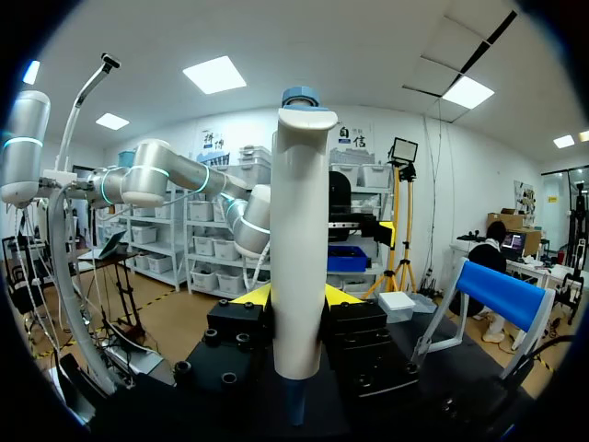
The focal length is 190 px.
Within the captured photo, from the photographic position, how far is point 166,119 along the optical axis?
8.253 ft

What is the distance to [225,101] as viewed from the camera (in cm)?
229.6

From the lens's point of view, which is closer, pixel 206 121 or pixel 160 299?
pixel 160 299

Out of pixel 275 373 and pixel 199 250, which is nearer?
pixel 275 373

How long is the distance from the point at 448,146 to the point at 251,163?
2.838m

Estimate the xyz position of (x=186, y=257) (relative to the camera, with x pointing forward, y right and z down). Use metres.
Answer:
(2.112, -1.409, 0.531)

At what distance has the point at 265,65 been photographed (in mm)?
1600

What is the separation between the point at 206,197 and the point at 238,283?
1275 millimetres

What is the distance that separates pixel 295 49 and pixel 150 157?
5.761 ft

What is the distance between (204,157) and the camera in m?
2.611

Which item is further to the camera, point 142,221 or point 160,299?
point 142,221

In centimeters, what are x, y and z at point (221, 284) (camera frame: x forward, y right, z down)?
(206.5, -91.0, 81.4)

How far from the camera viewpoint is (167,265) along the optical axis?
94.92 inches

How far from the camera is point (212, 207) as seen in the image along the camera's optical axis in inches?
83.44

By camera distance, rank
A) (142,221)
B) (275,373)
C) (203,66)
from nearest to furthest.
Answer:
(275,373), (203,66), (142,221)

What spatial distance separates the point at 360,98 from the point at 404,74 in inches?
30.86

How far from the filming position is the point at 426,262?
2.237 m

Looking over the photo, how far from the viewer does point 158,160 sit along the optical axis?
0.408 m

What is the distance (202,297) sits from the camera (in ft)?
6.821

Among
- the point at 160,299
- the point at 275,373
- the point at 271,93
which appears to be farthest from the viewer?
the point at 271,93

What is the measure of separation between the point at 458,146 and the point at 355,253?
2420mm

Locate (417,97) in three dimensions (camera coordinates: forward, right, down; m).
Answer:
(1.816, 1.536, -1.522)

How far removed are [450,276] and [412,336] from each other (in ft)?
8.849
